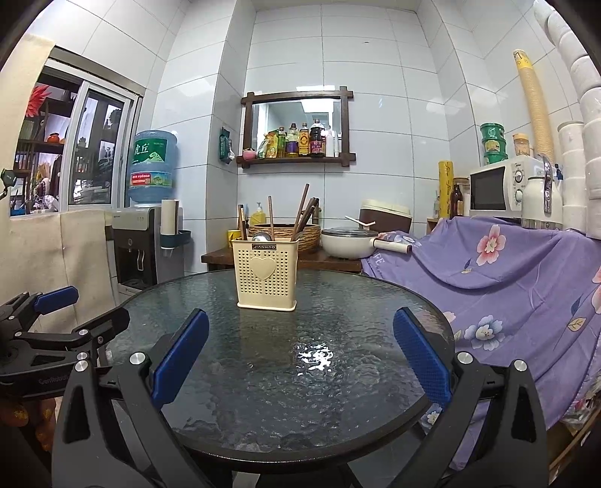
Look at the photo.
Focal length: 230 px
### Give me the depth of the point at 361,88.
Estimated at 1.31 meters.

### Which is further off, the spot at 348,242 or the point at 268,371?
I'd go with the spot at 348,242.

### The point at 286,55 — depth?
Around 1.35 meters.

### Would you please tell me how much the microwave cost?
I'm sorry, but the photo can't show what the microwave cost.

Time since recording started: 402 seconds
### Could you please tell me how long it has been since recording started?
402 seconds.

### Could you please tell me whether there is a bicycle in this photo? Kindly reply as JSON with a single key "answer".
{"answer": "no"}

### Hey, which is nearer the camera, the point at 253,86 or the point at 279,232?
The point at 279,232, it seems.

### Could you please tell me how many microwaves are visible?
One microwave.

